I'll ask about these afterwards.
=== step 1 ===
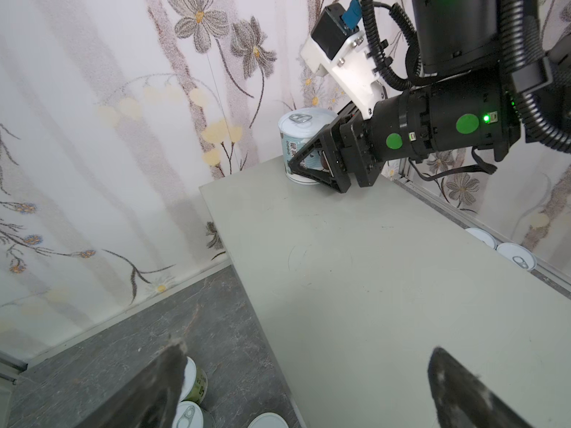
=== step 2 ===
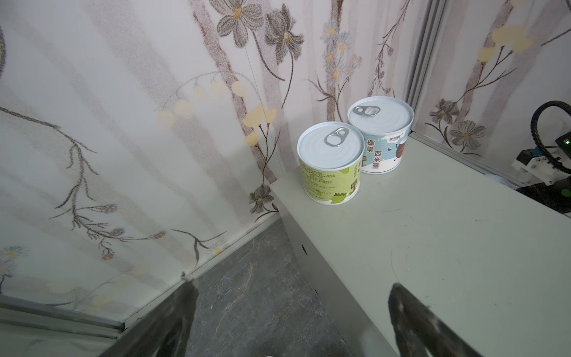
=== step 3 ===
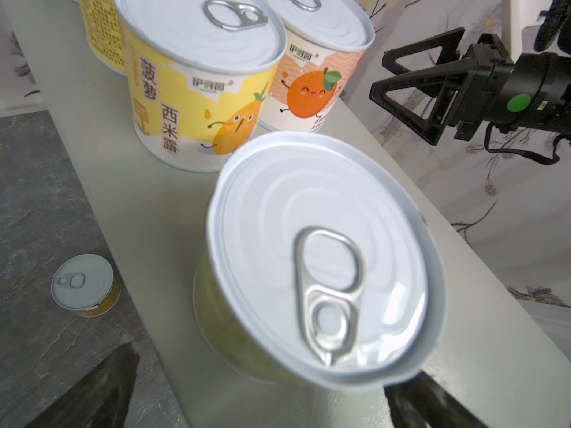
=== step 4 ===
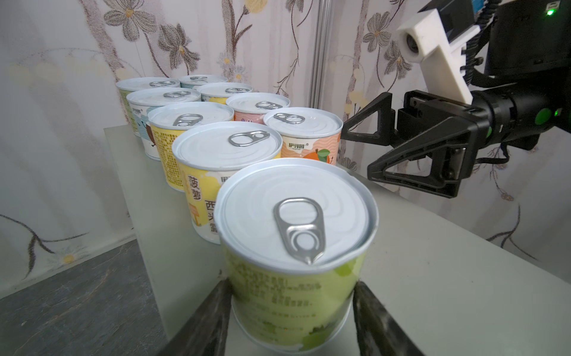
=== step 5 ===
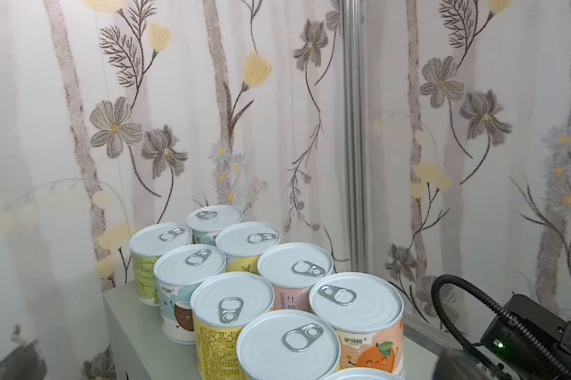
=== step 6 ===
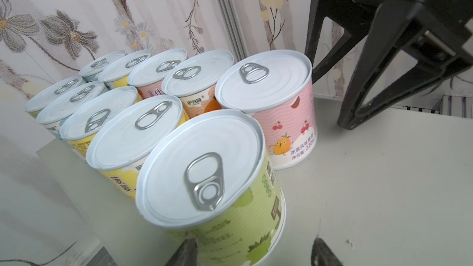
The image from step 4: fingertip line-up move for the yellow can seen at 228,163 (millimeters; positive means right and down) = [-37, -40]
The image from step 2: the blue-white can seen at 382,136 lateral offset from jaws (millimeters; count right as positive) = 103
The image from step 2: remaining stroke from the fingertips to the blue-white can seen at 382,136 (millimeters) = 155
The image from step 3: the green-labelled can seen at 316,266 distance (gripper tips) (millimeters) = 49
